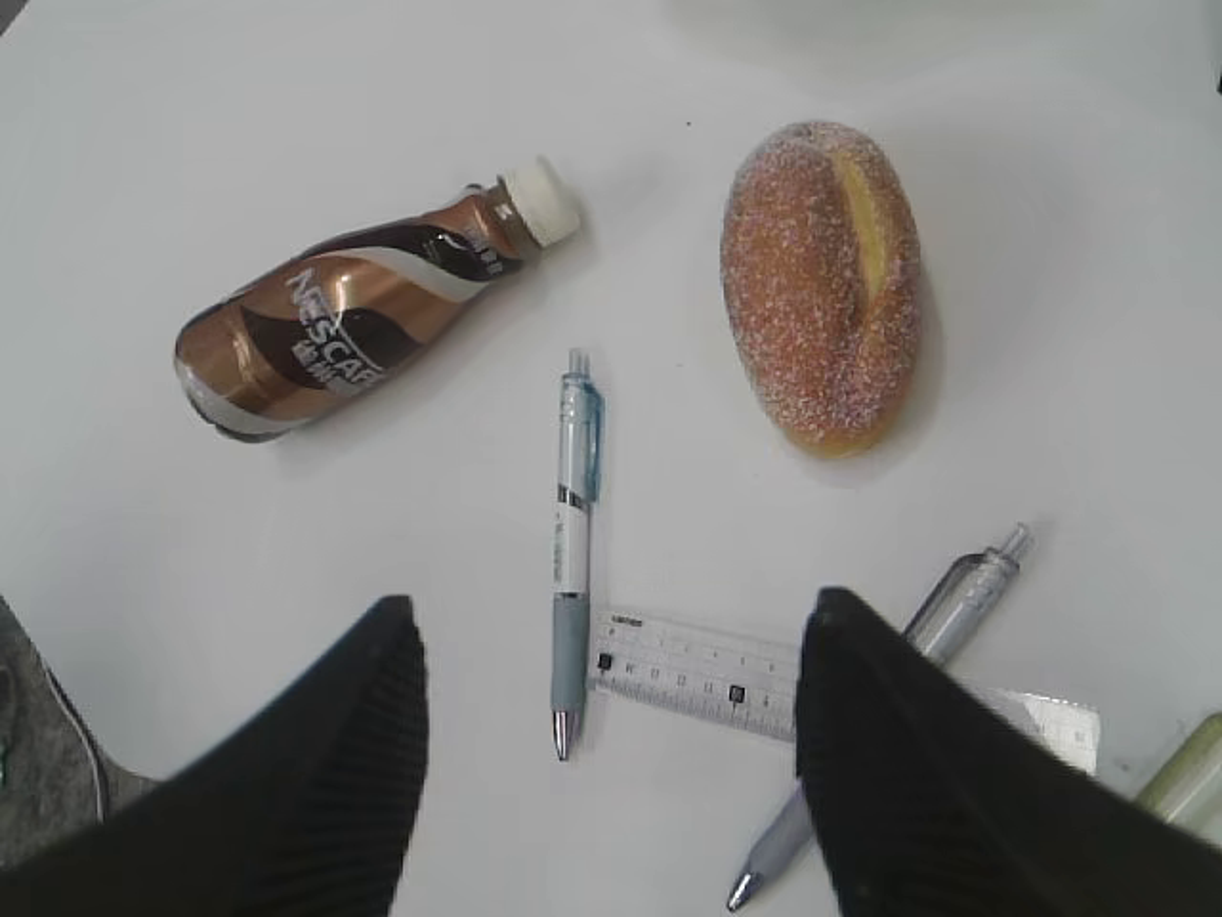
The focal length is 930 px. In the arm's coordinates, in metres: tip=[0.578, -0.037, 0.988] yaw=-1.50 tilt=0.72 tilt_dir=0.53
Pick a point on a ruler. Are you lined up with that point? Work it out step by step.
Ruler: pixel (715, 677)
Going straight down, the gripper lands at: (822, 617)
Gap right in the image ≈ -0.035 m
Gap up in the image ≈ -0.020 m
Image right, in the arm's axes = (cos(yaw), sin(yaw)) = (cos(-1.50), sin(-1.50)) = (0.071, -0.997)
Image up, in the arm's axes = (-sin(yaw), cos(yaw)) = (0.997, 0.071)
Move = gap right × image right + gap up × image up = -0.035 × (0.071, -0.997) + (-0.020) × (0.997, 0.071) = (-0.022, 0.033) m
Target = tip + move = (0.578, -0.037) + (-0.022, 0.033) = (0.556, -0.004) m
Distance to move = √((-0.022)² + 0.033²) = 0.040 m
Lined up (within 0.02 m)? 0.040 ≥ 0.02, so no
